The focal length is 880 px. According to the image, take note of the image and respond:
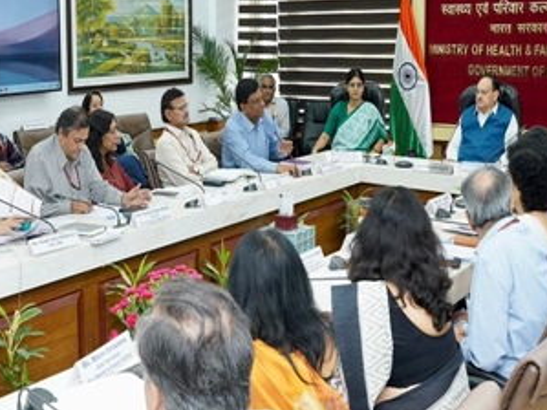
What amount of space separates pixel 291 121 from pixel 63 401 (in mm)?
6125

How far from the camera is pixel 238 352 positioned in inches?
56.8

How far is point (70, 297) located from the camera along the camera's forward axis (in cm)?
328

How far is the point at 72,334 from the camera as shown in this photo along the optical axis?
332 centimetres

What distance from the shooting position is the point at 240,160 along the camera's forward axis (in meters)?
5.51

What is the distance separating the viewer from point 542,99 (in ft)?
22.9

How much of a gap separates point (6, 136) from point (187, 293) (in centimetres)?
514

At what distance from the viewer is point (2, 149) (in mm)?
5862

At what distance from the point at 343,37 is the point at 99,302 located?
5007 mm

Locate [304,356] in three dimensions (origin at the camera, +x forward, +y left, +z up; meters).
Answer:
(1.90, -0.07, -0.32)

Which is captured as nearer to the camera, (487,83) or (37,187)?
(37,187)

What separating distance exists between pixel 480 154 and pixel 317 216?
1437 millimetres

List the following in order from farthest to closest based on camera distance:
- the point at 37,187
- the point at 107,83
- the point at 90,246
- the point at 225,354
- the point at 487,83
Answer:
the point at 107,83, the point at 487,83, the point at 37,187, the point at 90,246, the point at 225,354

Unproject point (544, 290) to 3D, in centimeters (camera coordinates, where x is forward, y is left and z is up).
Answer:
(283, -83, -26)

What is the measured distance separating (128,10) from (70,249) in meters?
4.51

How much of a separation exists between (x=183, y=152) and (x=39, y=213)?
1837mm

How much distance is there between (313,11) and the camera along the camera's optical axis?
7991mm

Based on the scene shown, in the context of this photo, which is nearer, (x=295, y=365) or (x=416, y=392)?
(x=295, y=365)

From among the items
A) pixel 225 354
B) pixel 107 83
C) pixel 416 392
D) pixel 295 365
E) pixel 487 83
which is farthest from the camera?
pixel 107 83

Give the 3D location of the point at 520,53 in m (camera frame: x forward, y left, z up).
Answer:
(7.01, -1.86, 1.14)

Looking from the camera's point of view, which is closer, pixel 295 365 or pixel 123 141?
pixel 295 365

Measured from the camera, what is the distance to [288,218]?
4206mm

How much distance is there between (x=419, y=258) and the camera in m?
2.31
